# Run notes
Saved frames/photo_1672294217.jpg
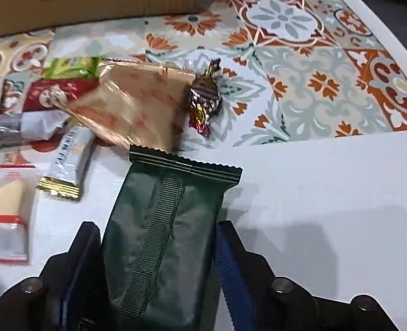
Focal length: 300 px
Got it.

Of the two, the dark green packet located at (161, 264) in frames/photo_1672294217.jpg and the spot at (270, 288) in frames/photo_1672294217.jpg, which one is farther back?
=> Probably the dark green packet located at (161, 264) in frames/photo_1672294217.jpg.
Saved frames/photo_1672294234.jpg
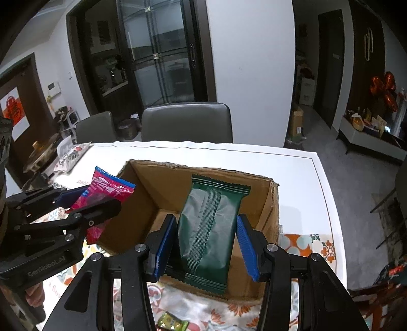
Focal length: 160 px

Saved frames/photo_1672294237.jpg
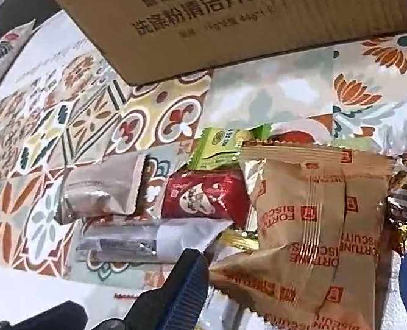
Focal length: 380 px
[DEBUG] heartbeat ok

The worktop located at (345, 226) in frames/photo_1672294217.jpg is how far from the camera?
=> Depth: 0.161m.
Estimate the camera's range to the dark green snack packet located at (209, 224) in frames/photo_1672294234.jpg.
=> 0.115m or so.
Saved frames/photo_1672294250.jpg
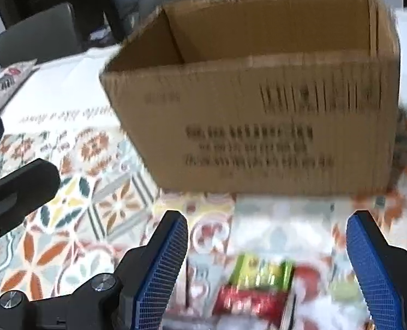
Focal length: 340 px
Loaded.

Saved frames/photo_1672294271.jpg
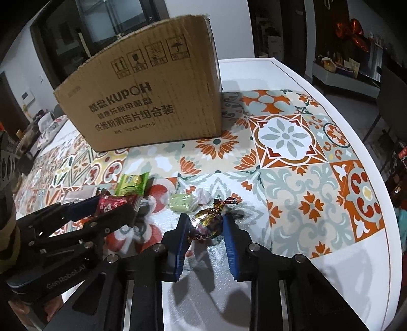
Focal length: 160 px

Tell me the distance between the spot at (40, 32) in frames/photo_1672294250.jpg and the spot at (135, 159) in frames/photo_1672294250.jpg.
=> Roughly 0.724m in a straight line.
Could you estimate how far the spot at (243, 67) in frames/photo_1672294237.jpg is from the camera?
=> 0.258m, roughly.
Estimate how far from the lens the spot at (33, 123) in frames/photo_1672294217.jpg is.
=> 0.167m or so.
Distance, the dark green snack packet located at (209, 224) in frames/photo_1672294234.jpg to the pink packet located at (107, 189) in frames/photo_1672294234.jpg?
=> ~0.103m
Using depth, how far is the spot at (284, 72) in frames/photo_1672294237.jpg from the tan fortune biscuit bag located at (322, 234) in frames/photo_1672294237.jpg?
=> That's roughly 0.138m.
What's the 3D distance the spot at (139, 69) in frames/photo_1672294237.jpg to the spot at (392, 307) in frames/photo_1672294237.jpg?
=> Just about 0.252m.
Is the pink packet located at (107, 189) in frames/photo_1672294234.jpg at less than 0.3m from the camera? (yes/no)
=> yes
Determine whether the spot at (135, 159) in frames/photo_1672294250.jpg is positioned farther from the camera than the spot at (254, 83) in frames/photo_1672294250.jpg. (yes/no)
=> yes
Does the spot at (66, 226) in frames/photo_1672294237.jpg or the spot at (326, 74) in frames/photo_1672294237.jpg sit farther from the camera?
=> The spot at (66, 226) in frames/photo_1672294237.jpg is further.
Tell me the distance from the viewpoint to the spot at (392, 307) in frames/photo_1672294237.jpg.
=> It's about 0.123m away.
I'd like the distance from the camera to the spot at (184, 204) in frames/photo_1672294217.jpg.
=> It's roughly 0.123m from the lens.
